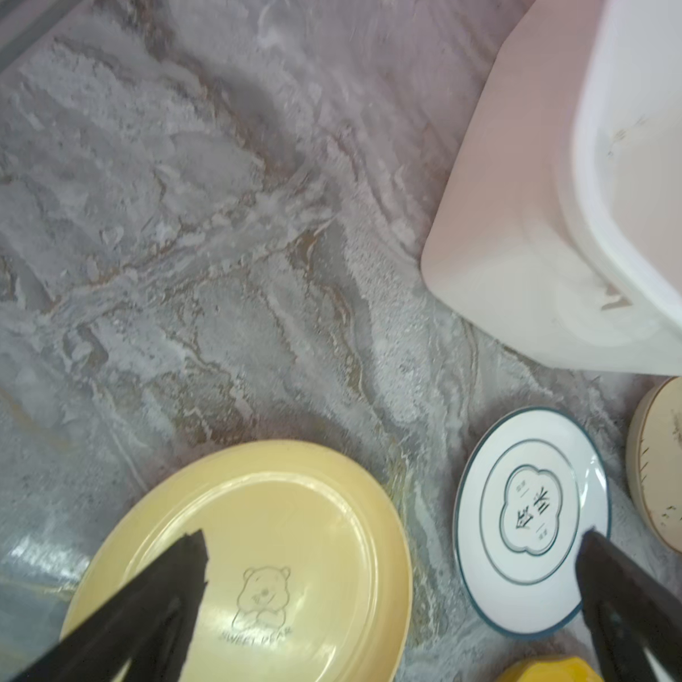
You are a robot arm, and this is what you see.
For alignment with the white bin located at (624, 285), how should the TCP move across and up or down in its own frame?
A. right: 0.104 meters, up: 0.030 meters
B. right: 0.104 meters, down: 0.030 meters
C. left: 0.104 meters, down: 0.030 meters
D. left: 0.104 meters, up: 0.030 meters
A
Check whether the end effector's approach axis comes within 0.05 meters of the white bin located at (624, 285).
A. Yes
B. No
B
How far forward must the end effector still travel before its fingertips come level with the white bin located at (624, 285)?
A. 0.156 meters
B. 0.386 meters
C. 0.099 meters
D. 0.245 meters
C
